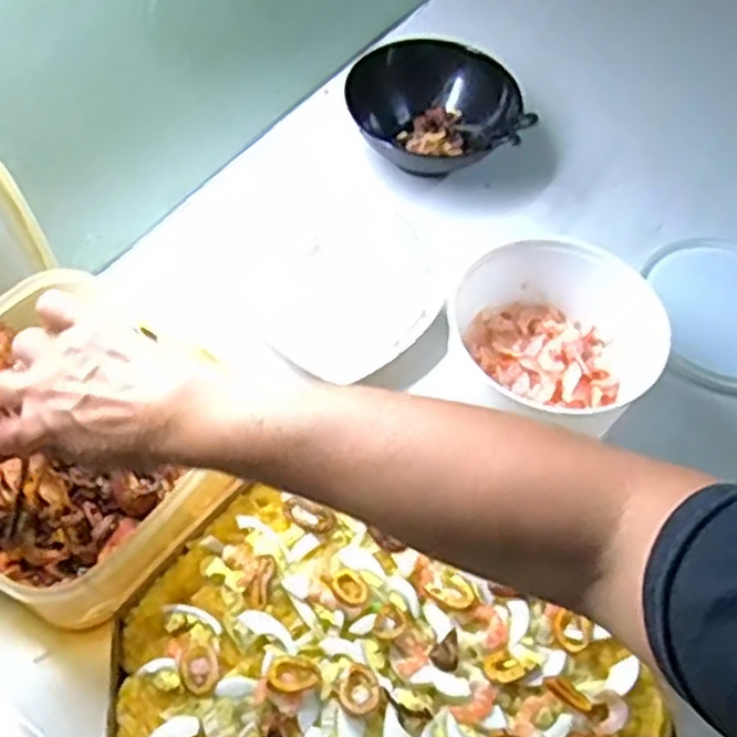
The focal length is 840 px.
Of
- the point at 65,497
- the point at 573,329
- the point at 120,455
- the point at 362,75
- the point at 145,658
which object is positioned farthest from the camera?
the point at 362,75

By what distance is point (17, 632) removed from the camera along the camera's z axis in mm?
567

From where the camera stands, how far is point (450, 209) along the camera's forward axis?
32.08 inches

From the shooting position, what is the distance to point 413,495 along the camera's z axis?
362mm

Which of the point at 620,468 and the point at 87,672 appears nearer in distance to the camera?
the point at 620,468

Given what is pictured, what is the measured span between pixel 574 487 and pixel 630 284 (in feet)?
1.24

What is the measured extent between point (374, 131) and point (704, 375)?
1.233 feet

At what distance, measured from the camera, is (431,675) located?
53.3 centimetres

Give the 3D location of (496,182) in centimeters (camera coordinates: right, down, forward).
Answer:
(12.5, -18.2, 83.1)

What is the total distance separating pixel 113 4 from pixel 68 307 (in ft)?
0.96

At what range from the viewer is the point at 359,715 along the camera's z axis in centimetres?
51.4

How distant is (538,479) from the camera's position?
337 millimetres

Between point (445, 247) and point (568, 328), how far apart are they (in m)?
0.14

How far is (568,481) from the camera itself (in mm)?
332

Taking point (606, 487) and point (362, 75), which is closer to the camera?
point (606, 487)

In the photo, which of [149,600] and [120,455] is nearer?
[120,455]

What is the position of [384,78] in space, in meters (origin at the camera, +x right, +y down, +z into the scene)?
(0.015, -0.281, 0.820)

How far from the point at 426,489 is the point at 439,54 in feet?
2.00

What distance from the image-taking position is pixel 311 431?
38.6 cm

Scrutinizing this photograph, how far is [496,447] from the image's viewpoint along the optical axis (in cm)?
35.1

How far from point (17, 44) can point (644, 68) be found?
3.793ft

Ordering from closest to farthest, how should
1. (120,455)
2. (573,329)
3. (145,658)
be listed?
(120,455) < (145,658) < (573,329)

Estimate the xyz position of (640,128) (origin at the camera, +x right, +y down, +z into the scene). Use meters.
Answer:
(0.476, -0.419, 1.498)
